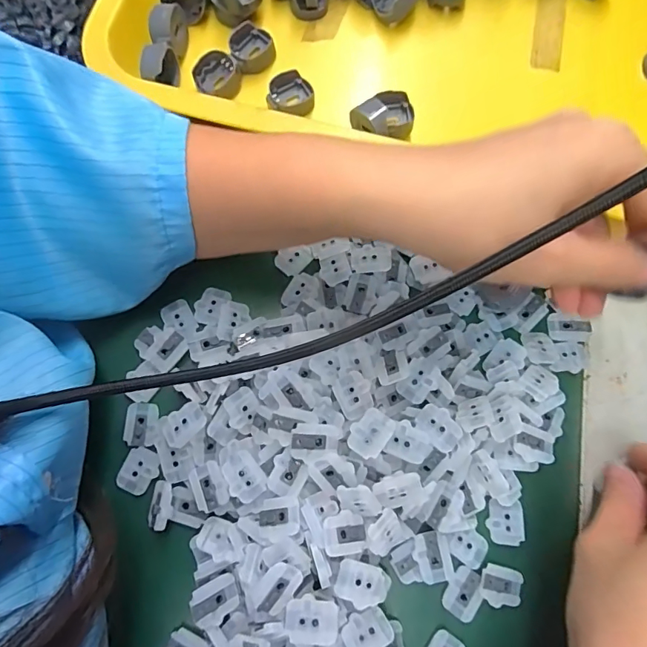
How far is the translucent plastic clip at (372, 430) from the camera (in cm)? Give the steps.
Opposite edges: (383, 413), (356, 453)
True size ≈ 2.2 cm
Size in pixels = √((383 - 356)² + (453 - 413)²) = 48 px
Focal length ≈ 460 px
Depth = focal length · true size / size in pixels = 460 · 2.2 / 48 = 21.1 cm
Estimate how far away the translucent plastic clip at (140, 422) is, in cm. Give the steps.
Opposite edges: (140, 403), (140, 446)
True size ≈ 2.2 cm
Size in pixels = 446 - 403 = 43 px
Depth = focal length · true size / size in pixels = 460 · 2.2 / 43 = 23.5 cm
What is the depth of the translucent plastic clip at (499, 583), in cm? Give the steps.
Opposite edges: (498, 565), (498, 608)
True size ≈ 2.1 cm
Size in pixels = 608 - 565 = 43 px
Depth = focal length · true size / size in pixels = 460 · 2.1 / 43 = 22.5 cm
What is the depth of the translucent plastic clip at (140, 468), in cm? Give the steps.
Opposite edges: (150, 450), (129, 493)
True size ≈ 2.4 cm
Size in pixels = √((150 - 129)² + (493 - 450)²) = 48 px
Depth = focal length · true size / size in pixels = 460 · 2.4 / 48 = 23.0 cm
